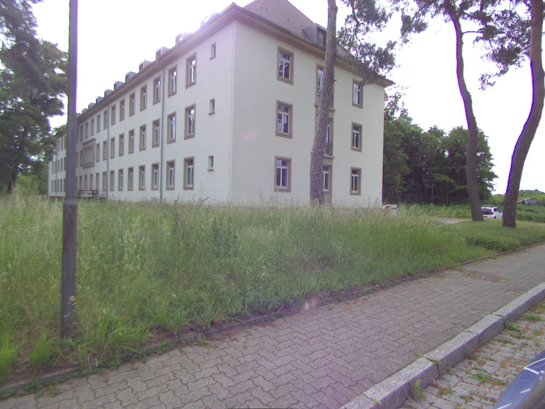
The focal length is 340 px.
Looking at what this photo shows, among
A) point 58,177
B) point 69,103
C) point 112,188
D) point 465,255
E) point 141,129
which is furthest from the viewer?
point 58,177

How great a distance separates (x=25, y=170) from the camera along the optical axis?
41.9 meters

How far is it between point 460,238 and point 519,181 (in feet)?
22.9

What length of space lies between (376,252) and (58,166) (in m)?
67.4

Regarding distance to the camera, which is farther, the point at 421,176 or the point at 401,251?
the point at 421,176

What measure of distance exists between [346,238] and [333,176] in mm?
19241

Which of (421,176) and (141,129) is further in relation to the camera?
(421,176)

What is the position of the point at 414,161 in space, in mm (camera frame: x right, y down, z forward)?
(29507, -8627, 71297)

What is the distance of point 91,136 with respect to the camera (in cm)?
4333

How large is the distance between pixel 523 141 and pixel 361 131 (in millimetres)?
14308

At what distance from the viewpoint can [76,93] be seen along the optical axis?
9.30 ft

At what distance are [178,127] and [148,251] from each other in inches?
851

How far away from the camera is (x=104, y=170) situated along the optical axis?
127 feet

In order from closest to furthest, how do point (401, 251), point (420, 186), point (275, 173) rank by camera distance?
1. point (401, 251)
2. point (275, 173)
3. point (420, 186)

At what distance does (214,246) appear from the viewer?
515cm

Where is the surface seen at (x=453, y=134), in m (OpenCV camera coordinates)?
(33.98, -12.62, 64.35)

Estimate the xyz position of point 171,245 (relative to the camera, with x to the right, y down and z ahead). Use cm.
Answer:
(-148, 57, 489)

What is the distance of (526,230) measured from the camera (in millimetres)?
13707

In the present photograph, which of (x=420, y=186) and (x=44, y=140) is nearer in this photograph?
(x=44, y=140)

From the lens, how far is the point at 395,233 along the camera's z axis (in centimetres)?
738

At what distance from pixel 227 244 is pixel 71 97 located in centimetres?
325

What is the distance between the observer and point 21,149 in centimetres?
4071

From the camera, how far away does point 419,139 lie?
71500 mm
